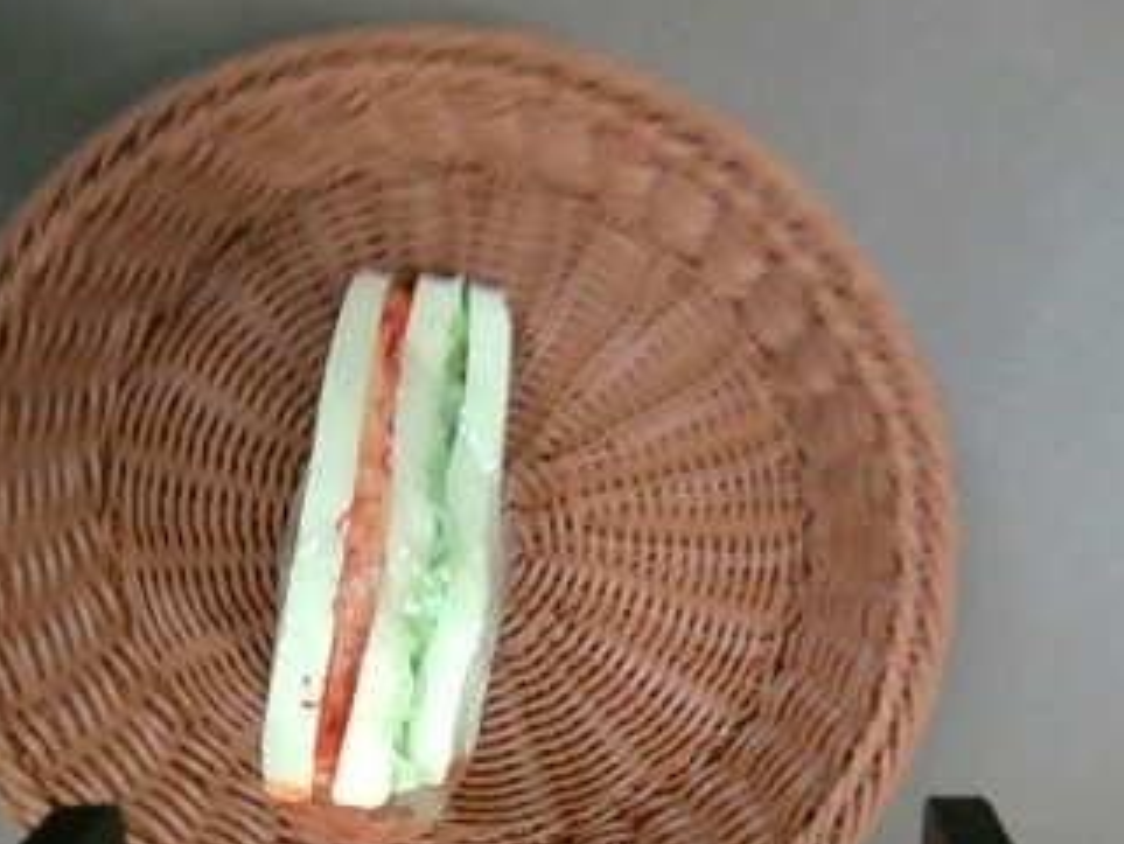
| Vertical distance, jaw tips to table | 26.6 cm |
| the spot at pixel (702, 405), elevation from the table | 1.6 cm |
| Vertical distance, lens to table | 41.9 cm |
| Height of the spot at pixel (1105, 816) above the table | 0.0 cm |
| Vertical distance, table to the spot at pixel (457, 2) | 0.0 cm |
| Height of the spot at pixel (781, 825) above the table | 4.5 cm |
